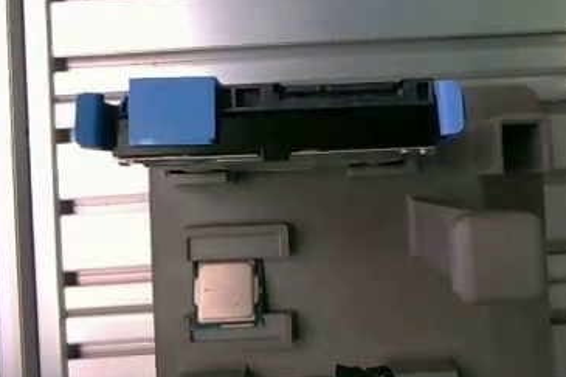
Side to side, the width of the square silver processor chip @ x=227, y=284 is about 0.033 meters.
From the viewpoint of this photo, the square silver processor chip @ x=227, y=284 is 0.325 meters away.
